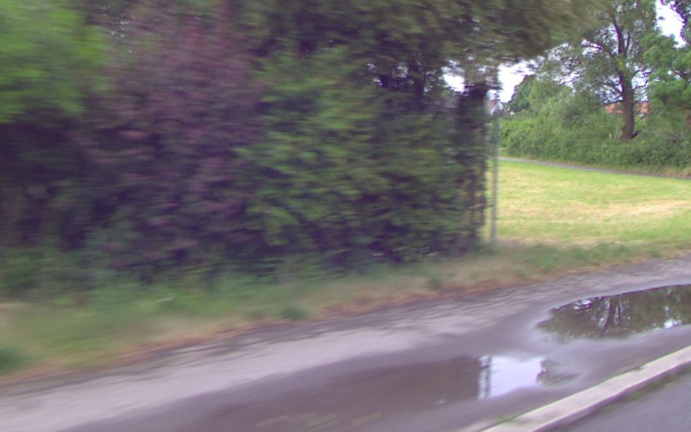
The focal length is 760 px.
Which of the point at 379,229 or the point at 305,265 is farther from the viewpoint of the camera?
the point at 379,229

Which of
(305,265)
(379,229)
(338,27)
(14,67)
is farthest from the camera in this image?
(379,229)

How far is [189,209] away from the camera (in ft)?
21.5

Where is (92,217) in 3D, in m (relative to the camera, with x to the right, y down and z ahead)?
(-2.62, 0.03, 7.62)

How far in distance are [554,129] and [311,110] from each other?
54601mm

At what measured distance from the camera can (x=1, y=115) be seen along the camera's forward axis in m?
5.50

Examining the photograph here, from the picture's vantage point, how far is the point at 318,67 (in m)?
8.11

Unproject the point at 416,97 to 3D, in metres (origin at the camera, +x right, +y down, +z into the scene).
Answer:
(0.97, -1.58, 10.63)

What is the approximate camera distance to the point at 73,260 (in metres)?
6.54

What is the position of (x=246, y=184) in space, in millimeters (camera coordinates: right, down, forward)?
(-932, -278, 7034)

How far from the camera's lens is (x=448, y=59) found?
8.54 m

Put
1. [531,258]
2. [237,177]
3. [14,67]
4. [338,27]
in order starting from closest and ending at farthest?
[14,67]
[237,177]
[338,27]
[531,258]

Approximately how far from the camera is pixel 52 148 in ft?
22.4

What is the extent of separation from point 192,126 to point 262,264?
1744mm

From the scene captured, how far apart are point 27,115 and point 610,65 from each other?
50860 millimetres

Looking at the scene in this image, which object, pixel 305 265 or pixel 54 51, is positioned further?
pixel 305 265

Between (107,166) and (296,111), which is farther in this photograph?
(296,111)

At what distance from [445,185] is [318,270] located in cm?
221

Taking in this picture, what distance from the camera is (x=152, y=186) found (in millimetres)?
6566

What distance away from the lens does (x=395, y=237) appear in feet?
29.7

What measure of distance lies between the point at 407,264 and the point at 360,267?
532 mm

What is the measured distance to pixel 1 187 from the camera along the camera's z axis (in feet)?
21.4

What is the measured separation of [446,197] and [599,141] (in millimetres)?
45177
